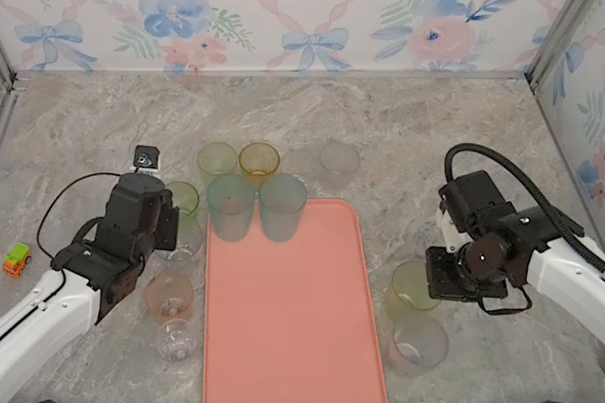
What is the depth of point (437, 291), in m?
0.74
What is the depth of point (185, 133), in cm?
115.2
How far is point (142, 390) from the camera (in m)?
0.82
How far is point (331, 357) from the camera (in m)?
0.84
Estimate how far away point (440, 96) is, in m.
1.22
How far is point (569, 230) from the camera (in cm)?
57.5
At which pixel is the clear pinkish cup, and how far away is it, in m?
(417, 345), 0.854 m
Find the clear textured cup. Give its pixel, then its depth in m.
(341, 158), 1.009 m
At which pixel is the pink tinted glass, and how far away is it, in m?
(169, 297), 0.907 m
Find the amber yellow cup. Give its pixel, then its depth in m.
(267, 157), 1.037 m
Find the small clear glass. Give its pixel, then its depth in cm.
(176, 339), 86.9 cm
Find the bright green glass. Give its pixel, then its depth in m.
(185, 194), 0.965 m
